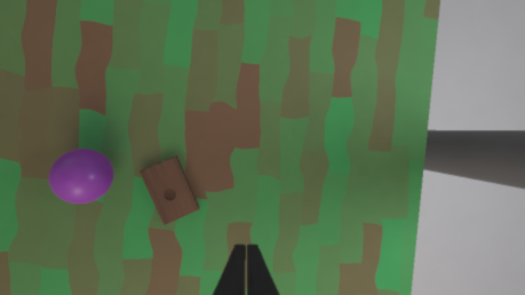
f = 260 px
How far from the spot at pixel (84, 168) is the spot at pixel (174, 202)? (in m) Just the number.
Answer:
0.101
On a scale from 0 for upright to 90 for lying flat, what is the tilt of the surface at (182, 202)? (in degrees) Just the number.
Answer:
89
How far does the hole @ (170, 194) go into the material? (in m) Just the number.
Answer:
0.004
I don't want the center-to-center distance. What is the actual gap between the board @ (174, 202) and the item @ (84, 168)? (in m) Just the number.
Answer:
0.026
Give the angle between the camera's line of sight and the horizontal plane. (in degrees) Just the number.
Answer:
79
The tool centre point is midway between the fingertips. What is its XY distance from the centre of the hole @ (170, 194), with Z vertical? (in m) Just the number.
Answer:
0.070
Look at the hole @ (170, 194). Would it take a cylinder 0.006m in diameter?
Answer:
Yes.
